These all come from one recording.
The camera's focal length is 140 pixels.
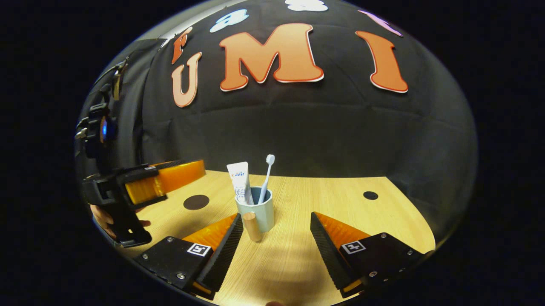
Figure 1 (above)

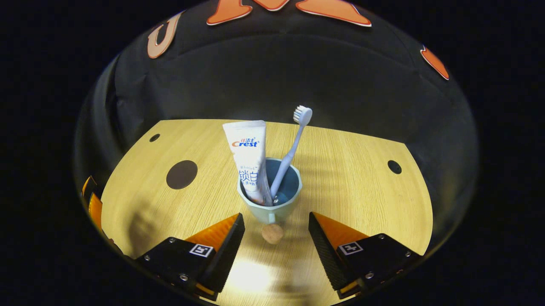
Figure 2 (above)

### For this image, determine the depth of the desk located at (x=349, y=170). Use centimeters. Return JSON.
{"result_cm": 29.4}

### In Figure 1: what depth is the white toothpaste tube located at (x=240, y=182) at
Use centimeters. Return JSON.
{"result_cm": 25.7}

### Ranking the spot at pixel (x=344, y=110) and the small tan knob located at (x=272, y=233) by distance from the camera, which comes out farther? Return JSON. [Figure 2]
{"result": "spot at pixel (x=344, y=110)"}

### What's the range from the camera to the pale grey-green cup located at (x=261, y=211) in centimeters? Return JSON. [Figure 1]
{"result_cm": 24.3}

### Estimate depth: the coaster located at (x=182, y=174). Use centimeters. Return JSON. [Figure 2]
{"result_cm": 28.4}

